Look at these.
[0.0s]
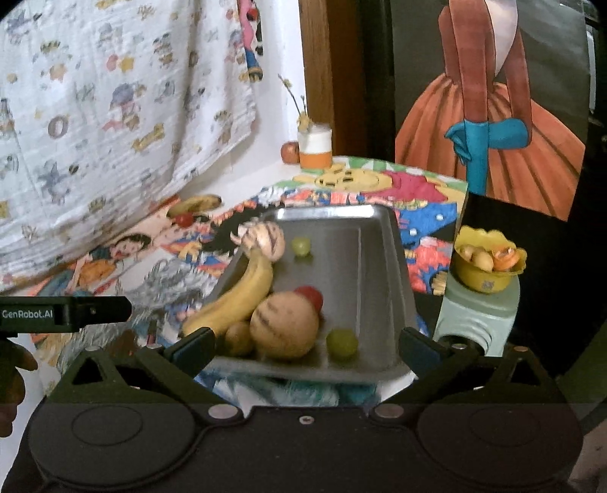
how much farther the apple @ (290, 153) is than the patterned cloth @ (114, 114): 0.357 meters.
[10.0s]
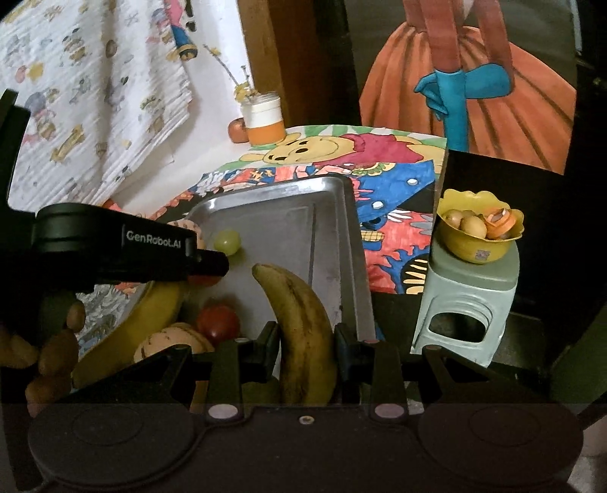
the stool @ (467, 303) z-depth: 0.581 meters.
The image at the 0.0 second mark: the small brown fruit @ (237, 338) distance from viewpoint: 0.225 meters.
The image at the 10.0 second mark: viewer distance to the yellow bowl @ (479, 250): 0.507 meters.
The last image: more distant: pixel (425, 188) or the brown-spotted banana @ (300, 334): Pixel (425, 188).
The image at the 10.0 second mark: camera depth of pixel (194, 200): 0.395 meters.
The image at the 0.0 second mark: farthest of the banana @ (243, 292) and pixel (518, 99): Pixel (518, 99).
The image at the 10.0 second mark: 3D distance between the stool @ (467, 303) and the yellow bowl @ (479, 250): 0.143 meters.
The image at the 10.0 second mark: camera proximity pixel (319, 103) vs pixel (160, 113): Pixel (160, 113).
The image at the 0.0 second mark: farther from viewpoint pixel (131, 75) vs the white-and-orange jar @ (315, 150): The white-and-orange jar @ (315, 150).
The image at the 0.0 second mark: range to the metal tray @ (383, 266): 0.321 meters.
